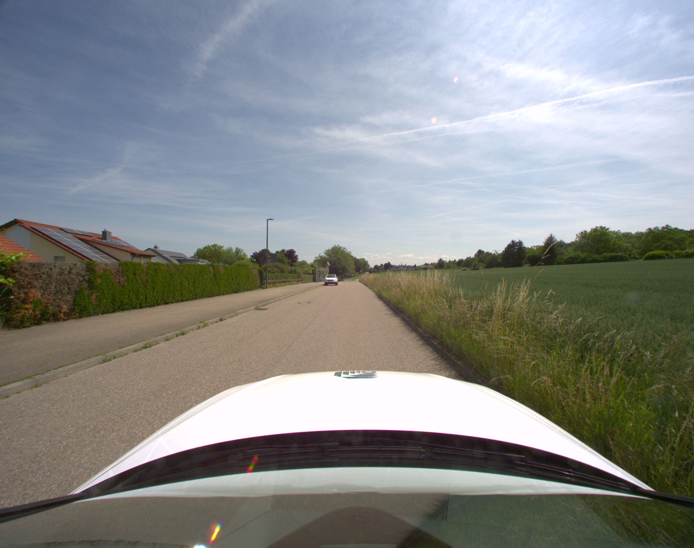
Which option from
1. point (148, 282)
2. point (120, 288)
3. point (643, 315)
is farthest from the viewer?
point (148, 282)

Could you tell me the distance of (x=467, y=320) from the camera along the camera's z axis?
426cm

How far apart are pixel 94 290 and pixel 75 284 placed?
510 millimetres

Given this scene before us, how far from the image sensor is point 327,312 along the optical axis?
33.8 feet

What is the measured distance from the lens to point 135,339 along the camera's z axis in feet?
18.9

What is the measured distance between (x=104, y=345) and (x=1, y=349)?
63.2 inches

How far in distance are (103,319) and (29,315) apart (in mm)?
1405

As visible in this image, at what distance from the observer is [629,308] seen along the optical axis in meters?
4.35

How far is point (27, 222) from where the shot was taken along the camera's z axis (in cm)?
2184

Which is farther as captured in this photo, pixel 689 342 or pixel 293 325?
pixel 293 325

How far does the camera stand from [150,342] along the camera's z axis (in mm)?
5620

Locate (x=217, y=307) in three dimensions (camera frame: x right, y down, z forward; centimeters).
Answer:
(-564, 145, 1086)

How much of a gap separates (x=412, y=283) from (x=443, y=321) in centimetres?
444

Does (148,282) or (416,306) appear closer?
(416,306)

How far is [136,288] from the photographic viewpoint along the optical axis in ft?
31.1

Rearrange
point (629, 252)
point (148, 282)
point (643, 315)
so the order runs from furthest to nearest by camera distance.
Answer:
1. point (629, 252)
2. point (148, 282)
3. point (643, 315)

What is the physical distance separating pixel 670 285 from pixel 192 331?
13.1m

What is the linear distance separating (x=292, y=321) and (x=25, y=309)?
6.47 meters

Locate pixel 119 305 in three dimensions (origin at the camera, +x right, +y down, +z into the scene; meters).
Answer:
(-7.89, 1.10, 8.81)

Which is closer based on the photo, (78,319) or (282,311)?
(78,319)

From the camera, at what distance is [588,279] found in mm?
11202

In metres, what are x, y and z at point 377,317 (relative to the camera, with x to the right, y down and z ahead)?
(0.88, 1.53, 8.91)

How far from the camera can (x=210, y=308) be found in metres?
10.7
